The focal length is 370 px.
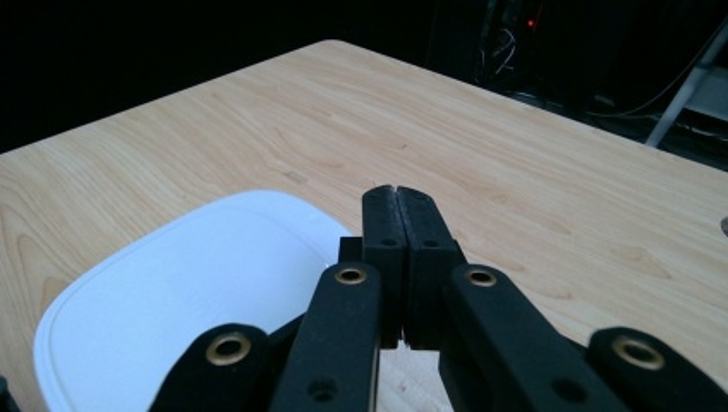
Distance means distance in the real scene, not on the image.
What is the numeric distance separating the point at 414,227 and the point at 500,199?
0.252 m

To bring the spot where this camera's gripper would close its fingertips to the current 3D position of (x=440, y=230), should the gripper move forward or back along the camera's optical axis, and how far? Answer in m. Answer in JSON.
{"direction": "back", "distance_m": 0.026}

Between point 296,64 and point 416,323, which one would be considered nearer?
point 416,323

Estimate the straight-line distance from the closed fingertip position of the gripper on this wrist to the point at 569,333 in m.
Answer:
0.179

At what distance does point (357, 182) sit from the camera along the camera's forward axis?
0.332m

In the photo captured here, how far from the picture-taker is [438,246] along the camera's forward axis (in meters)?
0.080

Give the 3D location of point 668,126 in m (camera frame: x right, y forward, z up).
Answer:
(1.133, 1.374, 0.295)

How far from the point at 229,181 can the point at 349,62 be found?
27.8 centimetres

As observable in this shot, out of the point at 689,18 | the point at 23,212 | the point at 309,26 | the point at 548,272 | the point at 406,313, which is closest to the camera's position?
the point at 406,313

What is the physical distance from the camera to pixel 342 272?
0.076 meters

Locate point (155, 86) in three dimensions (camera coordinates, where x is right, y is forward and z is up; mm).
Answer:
(-378, 675, 216)

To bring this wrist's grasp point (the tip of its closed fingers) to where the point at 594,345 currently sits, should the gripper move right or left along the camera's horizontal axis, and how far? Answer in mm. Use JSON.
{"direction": "right", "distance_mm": 27}

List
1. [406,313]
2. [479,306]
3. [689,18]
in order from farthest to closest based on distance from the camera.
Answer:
[689,18] > [406,313] > [479,306]

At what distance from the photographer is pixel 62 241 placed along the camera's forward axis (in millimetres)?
278

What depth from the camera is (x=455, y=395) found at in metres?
0.072

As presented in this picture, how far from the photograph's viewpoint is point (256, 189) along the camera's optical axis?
32.3cm

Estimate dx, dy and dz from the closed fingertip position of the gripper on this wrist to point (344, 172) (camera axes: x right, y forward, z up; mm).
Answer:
(-26, 230, 37)

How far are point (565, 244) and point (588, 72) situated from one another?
54.57 inches

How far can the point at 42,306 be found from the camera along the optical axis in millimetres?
239

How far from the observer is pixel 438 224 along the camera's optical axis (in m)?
0.090

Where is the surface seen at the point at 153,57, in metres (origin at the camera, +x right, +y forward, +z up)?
(-0.370, 0.654, 0.261)

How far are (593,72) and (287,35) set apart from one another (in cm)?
113.2

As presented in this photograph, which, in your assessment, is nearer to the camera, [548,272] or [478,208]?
[548,272]

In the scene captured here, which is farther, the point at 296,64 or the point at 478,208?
the point at 296,64

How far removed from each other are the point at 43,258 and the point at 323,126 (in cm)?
26.0

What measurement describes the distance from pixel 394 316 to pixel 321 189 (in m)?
0.247

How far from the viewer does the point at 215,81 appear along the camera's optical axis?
1.553 feet
